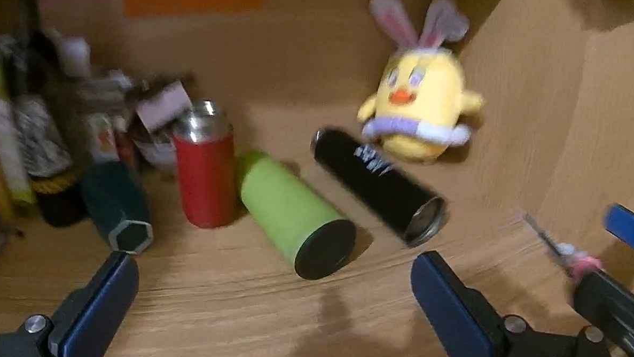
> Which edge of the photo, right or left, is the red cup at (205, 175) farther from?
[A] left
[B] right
[B] right
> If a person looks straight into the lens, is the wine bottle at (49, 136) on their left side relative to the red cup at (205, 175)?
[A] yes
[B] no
[B] no
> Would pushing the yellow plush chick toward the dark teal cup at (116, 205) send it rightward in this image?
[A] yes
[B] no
[B] no
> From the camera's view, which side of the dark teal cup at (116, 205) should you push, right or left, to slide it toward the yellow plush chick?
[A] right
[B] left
[B] left
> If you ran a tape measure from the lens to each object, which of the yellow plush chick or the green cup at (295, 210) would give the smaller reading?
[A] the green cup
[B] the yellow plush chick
[A] the green cup
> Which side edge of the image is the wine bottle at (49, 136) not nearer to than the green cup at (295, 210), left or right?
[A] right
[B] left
[A] right
